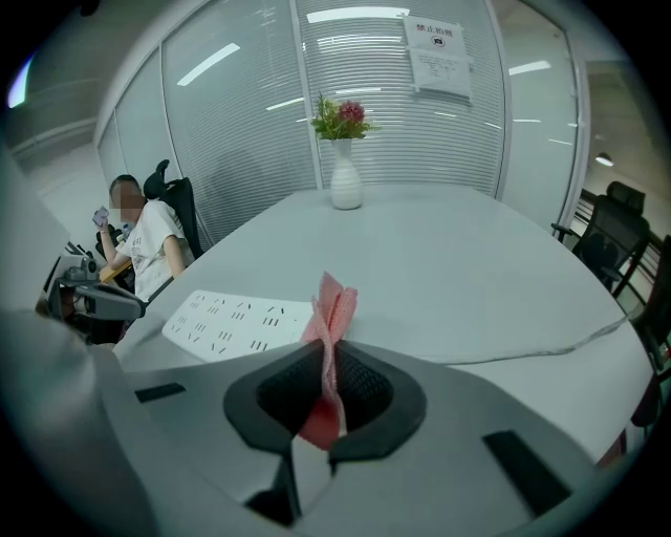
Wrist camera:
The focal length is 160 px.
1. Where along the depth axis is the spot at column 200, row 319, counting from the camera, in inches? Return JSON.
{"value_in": 5.9}
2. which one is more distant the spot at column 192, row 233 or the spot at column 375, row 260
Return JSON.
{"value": "spot at column 192, row 233"}
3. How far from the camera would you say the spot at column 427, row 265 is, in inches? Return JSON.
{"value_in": 8.6}
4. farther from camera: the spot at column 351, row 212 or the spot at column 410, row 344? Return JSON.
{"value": "spot at column 351, row 212"}
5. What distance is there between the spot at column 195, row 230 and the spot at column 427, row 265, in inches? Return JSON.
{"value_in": 41.2}
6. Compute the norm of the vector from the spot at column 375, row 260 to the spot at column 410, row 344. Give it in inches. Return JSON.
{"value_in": 5.5}
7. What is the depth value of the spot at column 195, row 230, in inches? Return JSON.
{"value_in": 28.0}
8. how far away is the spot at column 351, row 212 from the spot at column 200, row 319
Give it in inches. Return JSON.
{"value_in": 16.7}
